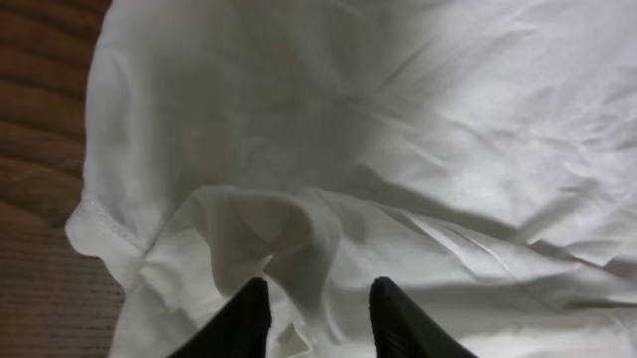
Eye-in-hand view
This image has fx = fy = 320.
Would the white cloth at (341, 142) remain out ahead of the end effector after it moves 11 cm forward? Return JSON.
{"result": false}

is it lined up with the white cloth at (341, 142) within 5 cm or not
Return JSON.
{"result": true}

